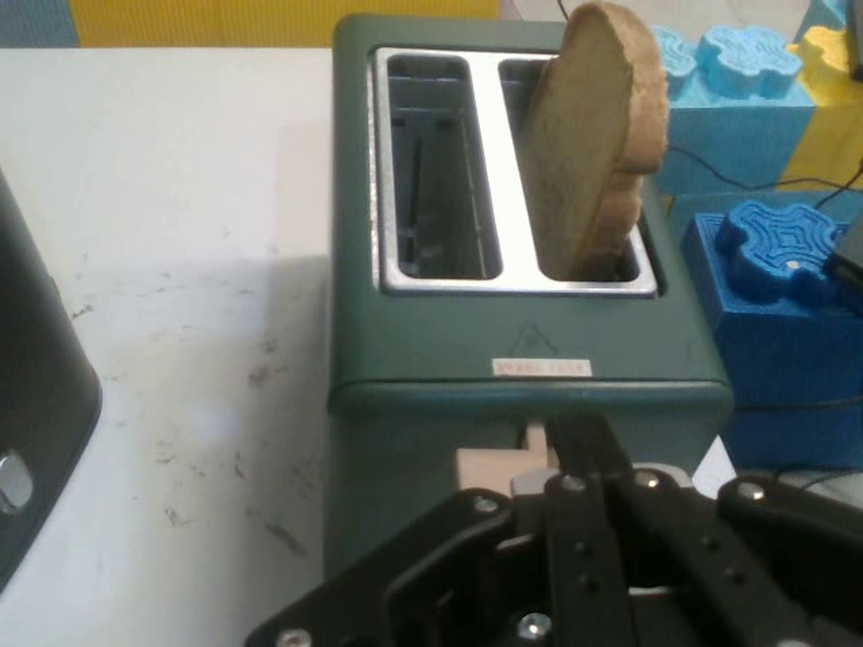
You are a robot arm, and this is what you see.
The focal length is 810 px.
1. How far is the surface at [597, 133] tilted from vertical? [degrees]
Around 9°
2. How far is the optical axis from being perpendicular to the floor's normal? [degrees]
Around 49°
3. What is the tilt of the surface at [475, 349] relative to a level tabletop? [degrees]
Around 2°
